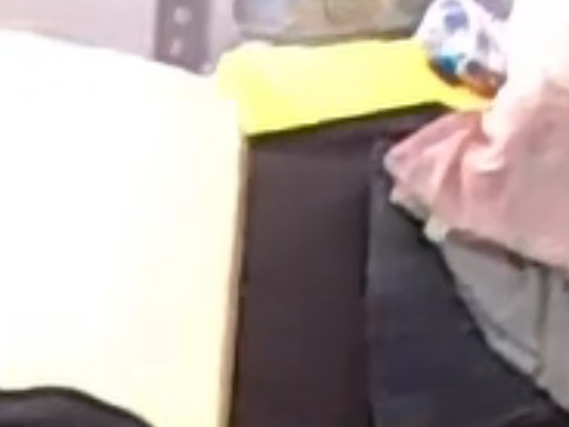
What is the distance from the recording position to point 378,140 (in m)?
1.339

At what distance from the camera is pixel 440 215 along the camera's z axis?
132.5 centimetres

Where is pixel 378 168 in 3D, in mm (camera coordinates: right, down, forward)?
(69, -33, 1335)

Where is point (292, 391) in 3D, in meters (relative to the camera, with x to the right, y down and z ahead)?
(0.006, 0.126, 1.296)

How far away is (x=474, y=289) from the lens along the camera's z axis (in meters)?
1.334

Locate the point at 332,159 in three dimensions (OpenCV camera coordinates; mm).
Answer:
(35, -39, 1334)

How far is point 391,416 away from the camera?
4.352 feet

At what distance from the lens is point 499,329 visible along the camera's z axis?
4.408 ft

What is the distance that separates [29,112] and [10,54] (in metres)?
0.033

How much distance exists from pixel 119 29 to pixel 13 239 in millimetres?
755

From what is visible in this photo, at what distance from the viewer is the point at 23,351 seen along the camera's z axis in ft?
2.486

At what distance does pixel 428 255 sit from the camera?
133.0cm

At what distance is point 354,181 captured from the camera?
1.332 meters

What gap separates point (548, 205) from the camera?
1.338 metres
